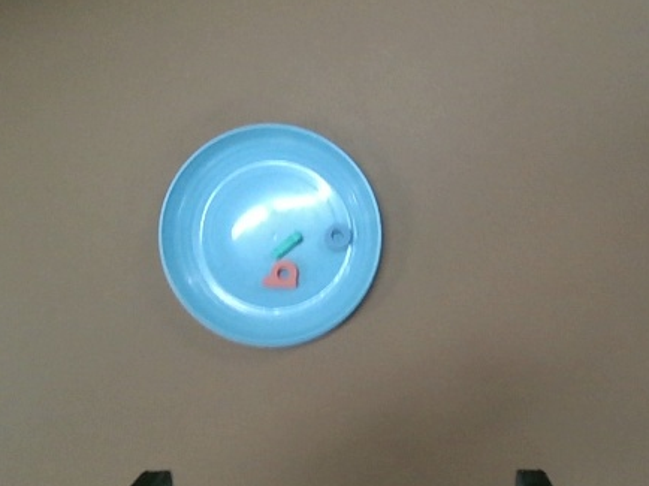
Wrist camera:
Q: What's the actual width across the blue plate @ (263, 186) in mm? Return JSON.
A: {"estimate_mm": 198}
